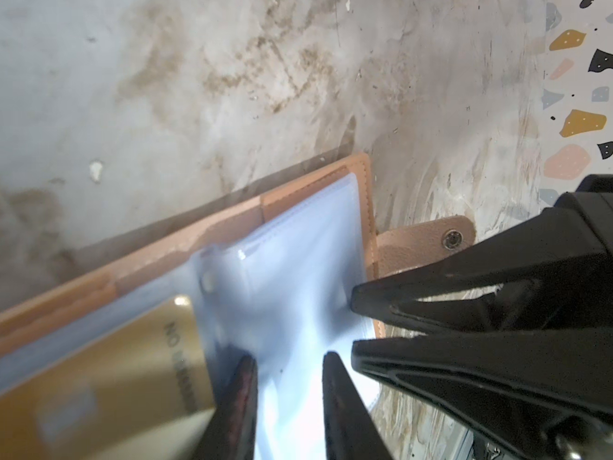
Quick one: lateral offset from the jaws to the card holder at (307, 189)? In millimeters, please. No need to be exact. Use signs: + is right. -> 6
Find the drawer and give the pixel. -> No drawer in this image.
